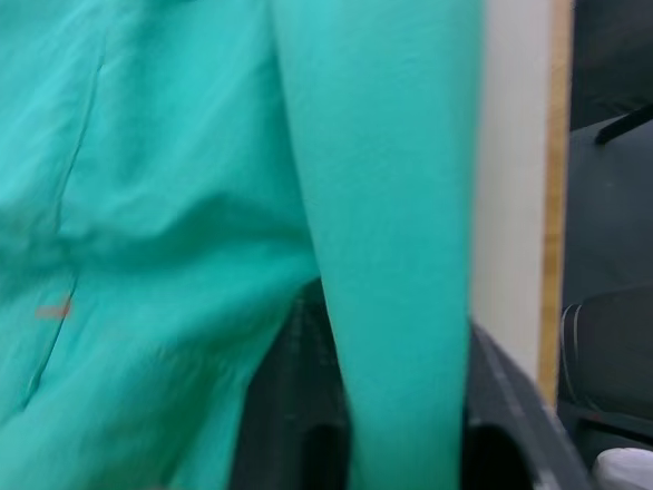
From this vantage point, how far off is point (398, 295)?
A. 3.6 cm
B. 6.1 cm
B. 6.1 cm
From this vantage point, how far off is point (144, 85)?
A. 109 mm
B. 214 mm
A. 109 mm
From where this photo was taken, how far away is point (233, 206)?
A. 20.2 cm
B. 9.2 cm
B. 9.2 cm
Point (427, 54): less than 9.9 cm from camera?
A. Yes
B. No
A. Yes
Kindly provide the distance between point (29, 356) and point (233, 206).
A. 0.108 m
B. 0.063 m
B. 0.063 m
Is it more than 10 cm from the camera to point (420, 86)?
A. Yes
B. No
B. No
